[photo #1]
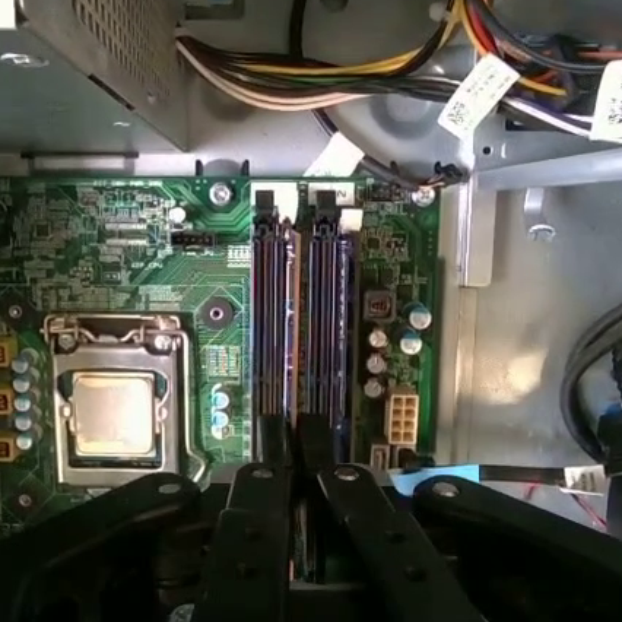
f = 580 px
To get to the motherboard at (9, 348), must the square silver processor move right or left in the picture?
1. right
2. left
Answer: 2
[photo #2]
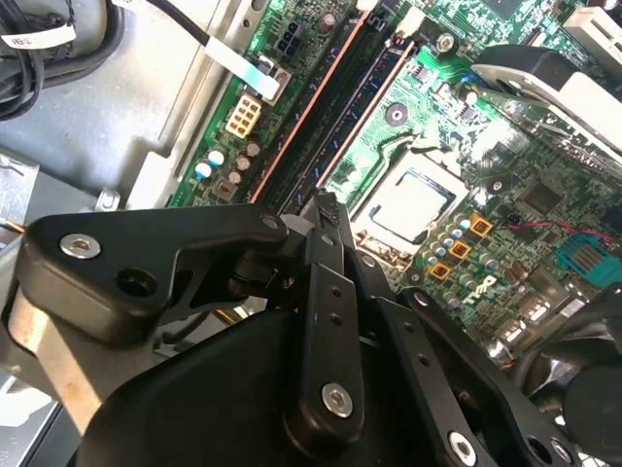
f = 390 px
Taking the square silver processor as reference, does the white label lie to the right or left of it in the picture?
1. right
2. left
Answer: 2
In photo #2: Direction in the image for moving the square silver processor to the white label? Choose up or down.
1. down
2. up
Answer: 2
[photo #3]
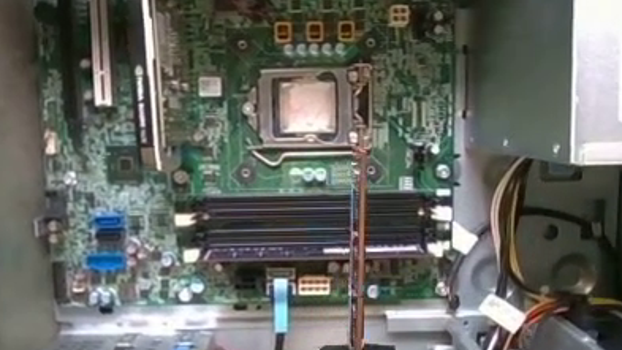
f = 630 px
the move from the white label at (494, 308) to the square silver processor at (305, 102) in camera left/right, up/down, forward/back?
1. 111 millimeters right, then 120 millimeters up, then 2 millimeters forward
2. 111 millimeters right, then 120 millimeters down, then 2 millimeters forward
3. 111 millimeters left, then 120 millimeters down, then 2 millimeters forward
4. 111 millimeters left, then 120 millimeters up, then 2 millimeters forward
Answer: 4
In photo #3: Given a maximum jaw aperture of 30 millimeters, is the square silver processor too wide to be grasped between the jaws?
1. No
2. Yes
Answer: 2
